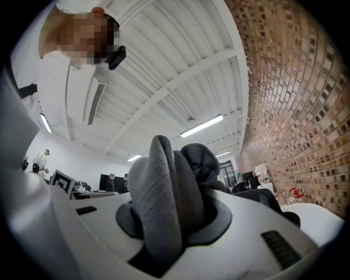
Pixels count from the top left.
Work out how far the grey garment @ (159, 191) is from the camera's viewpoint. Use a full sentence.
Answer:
The distance from the camera to the grey garment @ (159, 191) is 0.06 m.
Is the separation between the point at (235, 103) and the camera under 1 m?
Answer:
No
